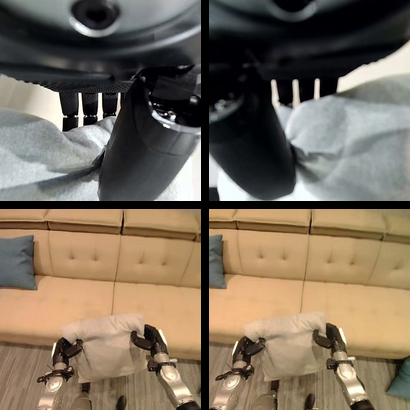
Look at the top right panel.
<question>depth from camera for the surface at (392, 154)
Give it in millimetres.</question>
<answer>88 mm</answer>
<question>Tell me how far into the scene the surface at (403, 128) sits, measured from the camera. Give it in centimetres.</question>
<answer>9.3 cm</answer>
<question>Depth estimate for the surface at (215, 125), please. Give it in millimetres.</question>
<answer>52 mm</answer>
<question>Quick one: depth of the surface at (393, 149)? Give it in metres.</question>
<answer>0.089 m</answer>
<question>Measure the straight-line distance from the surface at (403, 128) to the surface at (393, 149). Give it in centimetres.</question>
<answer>1.5 cm</answer>
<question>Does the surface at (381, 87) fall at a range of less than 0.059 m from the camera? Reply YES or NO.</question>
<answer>NO</answer>
